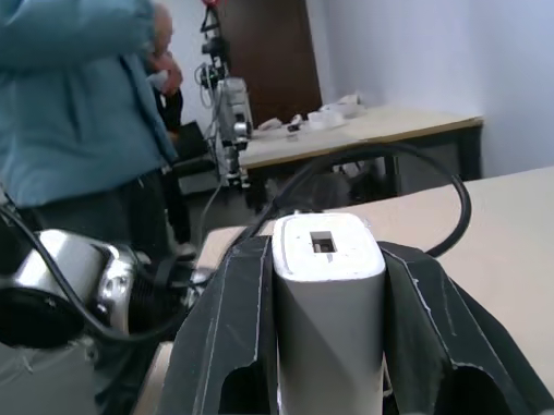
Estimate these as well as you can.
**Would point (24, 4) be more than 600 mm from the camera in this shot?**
yes

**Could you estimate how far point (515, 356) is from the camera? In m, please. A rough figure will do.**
about 0.06 m

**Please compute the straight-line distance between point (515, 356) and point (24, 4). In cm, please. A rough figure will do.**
about 93 cm

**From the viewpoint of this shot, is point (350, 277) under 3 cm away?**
no

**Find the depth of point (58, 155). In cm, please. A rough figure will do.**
about 93 cm

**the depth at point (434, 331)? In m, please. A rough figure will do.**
about 0.06 m

